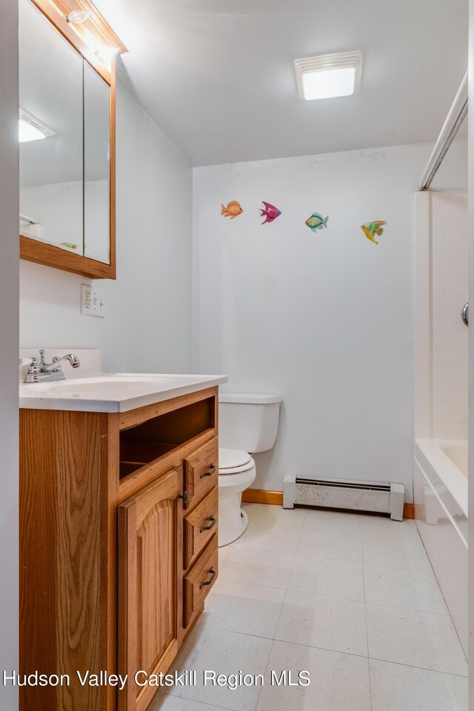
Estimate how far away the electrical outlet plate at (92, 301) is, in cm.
160.4
